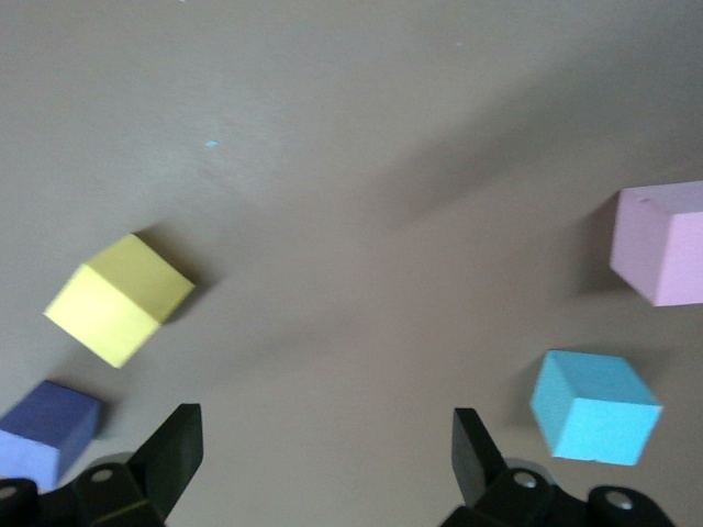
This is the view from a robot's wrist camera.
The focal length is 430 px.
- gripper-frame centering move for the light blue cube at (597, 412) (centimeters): 18.4 to the right, 5.3 down
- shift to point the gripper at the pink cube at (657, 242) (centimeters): 19.4 to the right, 7.0 up
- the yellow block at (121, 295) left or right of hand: left
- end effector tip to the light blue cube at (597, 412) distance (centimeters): 23.4
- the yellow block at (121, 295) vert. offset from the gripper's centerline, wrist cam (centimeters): 3.2 up
